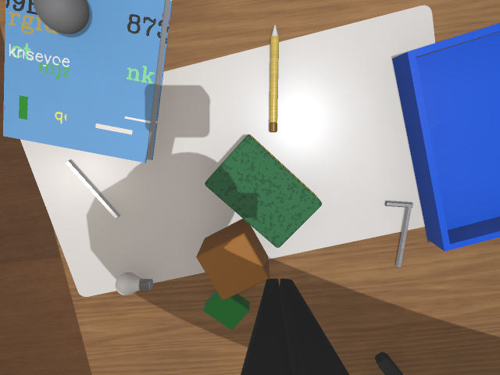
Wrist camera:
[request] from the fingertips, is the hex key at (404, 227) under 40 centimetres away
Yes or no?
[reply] Yes.
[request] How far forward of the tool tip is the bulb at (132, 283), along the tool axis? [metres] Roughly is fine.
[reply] 0.21 metres.
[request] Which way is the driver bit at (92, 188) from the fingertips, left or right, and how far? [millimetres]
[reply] Left by 176 millimetres.
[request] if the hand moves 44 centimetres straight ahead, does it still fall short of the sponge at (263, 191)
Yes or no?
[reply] No.
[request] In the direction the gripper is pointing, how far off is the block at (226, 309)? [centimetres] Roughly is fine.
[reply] 21 centimetres.
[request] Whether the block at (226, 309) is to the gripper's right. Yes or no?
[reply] No.
